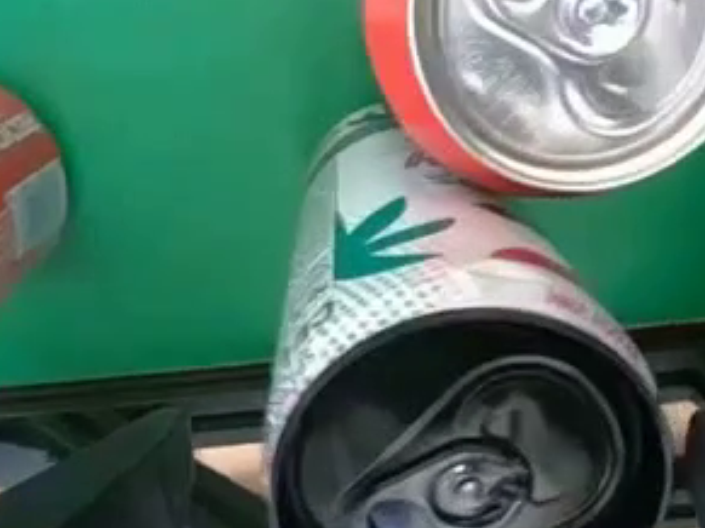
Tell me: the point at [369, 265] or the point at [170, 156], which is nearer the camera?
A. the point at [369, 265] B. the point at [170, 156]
A. the point at [369, 265]
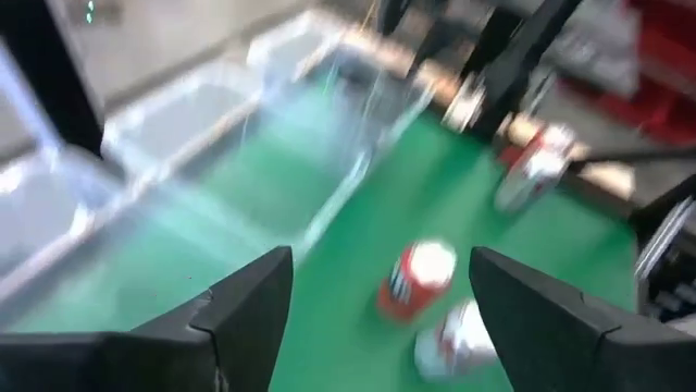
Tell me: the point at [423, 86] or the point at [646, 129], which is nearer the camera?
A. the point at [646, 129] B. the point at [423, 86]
B. the point at [423, 86]
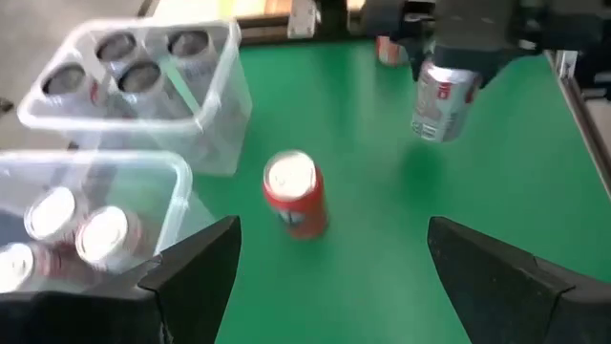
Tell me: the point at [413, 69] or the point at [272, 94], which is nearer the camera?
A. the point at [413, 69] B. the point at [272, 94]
A. the point at [413, 69]
